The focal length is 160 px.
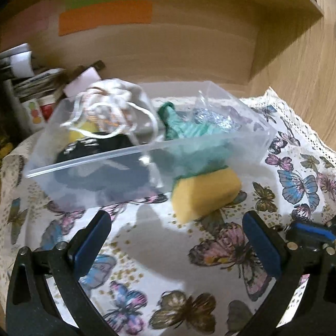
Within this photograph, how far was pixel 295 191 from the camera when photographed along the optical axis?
164 mm

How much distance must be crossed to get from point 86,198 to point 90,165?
0.050 meters

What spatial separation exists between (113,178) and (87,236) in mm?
62

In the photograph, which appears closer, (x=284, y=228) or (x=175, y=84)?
(x=284, y=228)

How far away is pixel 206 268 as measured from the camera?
0.118 m

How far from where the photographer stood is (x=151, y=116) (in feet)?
0.526

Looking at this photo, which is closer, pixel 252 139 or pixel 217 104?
pixel 252 139

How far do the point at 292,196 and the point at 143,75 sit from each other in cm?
38.2

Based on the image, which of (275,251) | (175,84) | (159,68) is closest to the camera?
(275,251)

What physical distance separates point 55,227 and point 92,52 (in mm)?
336

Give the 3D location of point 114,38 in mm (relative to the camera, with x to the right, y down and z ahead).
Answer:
(-120, -277, 243)

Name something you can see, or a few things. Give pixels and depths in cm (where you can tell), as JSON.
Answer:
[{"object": "yellow sponge", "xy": [203, 193], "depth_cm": 13.0}, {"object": "white drawstring pouch", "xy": [115, 103], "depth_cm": 12.3}, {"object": "teal cloth", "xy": [189, 129], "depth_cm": 17.7}, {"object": "wooden side wall", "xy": [332, 103]}, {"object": "butterfly cloth", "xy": [151, 245], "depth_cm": 13.3}, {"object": "orange label", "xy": [105, 15]}]

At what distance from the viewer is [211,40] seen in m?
0.296

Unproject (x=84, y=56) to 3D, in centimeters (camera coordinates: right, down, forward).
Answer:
(-18.7, -24.2, 24.6)

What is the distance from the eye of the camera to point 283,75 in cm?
27.9

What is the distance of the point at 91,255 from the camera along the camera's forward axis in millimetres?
73

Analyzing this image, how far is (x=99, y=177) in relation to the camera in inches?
4.88

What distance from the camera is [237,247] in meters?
0.130
